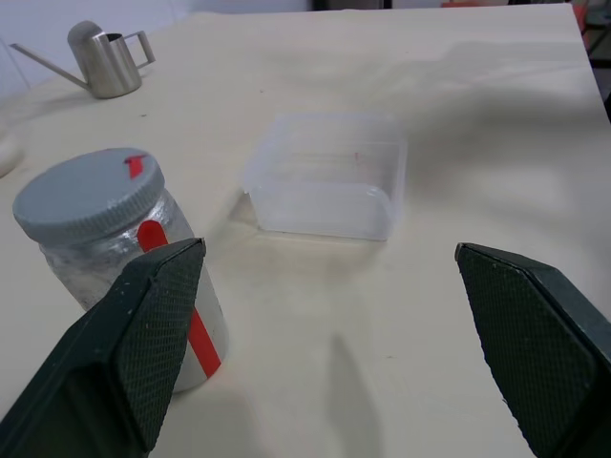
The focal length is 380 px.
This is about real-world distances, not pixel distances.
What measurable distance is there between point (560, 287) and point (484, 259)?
19 mm

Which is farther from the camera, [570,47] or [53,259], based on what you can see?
[570,47]

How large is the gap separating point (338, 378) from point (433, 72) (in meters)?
0.414

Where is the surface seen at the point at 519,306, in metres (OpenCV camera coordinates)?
(0.042, 0.015, 0.074)

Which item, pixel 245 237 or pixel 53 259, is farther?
pixel 245 237

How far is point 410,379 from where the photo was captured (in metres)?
0.172

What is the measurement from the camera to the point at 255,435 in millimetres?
159

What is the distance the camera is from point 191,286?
93 millimetres

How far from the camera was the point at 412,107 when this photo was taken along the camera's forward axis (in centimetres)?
39.5

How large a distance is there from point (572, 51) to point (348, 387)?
518mm

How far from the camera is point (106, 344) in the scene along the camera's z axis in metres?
0.058

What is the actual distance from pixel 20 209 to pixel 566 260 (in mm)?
267

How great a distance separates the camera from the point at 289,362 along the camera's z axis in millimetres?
186

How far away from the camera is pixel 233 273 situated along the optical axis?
0.785 ft

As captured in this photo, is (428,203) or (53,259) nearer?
(53,259)

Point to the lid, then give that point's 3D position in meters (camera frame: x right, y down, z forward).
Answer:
(89, 191), at (-0.078, -0.014, 0.134)

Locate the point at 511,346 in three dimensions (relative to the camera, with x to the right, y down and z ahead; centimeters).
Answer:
(4.2, 2.4, 7.6)

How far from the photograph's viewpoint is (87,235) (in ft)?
0.416
